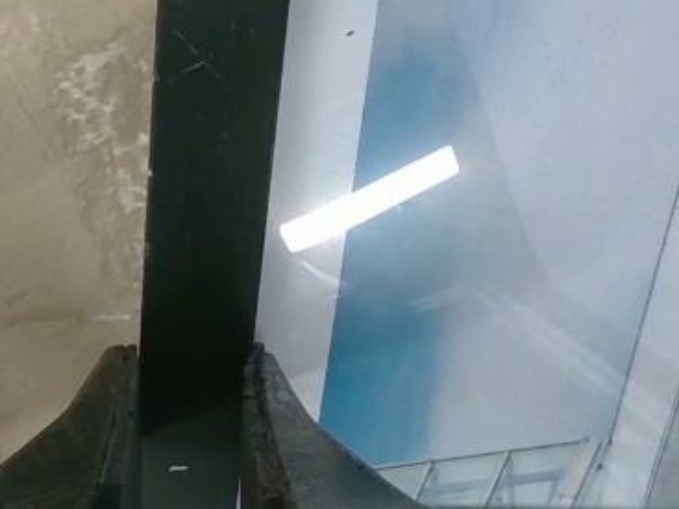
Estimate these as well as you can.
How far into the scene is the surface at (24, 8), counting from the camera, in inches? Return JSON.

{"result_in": 7.0}

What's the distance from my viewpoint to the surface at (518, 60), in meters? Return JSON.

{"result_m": 0.183}

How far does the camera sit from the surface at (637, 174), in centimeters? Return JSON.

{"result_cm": 19.7}

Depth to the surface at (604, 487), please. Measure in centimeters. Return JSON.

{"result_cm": 22.9}

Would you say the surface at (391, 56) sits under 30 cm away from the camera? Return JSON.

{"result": true}

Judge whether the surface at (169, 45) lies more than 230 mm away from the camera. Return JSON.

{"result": false}

